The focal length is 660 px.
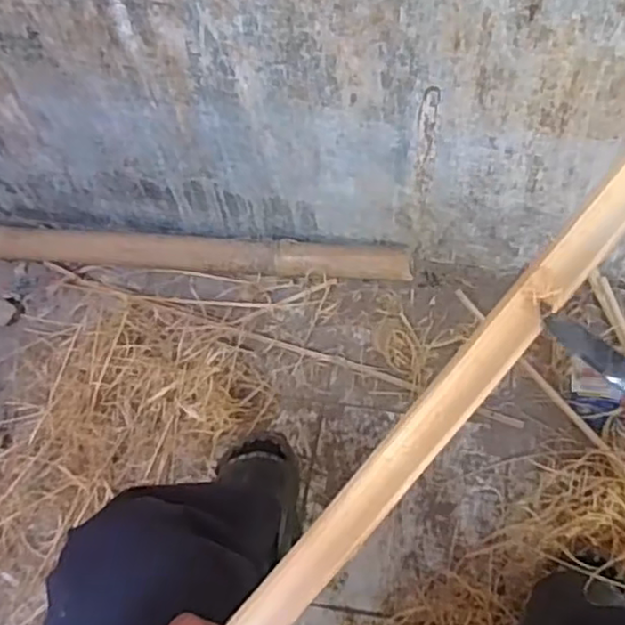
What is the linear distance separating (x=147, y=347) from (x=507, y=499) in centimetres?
63.8

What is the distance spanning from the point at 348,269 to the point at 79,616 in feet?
2.740

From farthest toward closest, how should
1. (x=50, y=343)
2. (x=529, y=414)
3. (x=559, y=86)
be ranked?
(x=50, y=343)
(x=529, y=414)
(x=559, y=86)

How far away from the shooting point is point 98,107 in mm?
1096

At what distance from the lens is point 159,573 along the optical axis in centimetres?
45.8

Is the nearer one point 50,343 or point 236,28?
point 236,28

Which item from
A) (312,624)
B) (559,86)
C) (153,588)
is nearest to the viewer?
(153,588)

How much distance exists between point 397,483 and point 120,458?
0.809m

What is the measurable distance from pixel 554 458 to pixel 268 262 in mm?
609

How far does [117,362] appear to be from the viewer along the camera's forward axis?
3.682 ft

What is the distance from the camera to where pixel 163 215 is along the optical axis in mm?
1323

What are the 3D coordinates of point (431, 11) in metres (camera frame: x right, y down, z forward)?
(0.152, -0.381, 0.814)

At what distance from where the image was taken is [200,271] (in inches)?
51.14

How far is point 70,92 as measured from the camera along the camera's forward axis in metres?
1.078

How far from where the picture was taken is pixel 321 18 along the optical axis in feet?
2.808

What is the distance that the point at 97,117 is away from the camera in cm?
112.2

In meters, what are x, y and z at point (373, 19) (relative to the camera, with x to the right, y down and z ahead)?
(0.081, -0.379, 0.838)

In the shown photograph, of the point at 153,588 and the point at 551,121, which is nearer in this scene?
the point at 153,588

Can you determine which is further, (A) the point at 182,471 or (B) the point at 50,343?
(B) the point at 50,343

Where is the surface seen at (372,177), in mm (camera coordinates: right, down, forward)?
(103, -225, 1090)

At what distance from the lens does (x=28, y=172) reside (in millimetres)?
1292

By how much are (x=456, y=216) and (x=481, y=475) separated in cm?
43.8

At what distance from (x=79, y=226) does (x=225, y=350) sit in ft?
1.616
